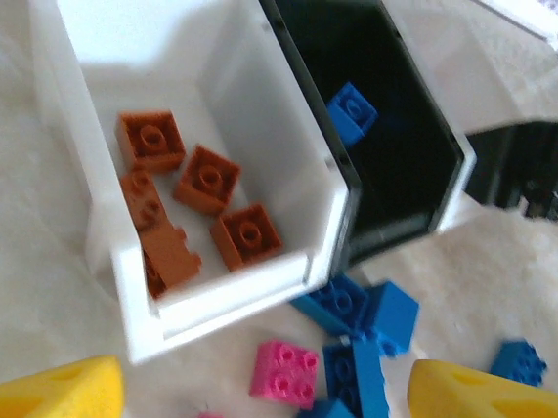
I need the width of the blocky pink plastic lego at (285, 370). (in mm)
~35 millimeters
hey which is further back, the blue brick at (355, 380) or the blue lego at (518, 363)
the blue lego
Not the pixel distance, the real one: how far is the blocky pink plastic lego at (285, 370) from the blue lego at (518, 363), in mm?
~222 millimeters
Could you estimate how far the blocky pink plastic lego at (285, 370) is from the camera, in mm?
~214 millimeters
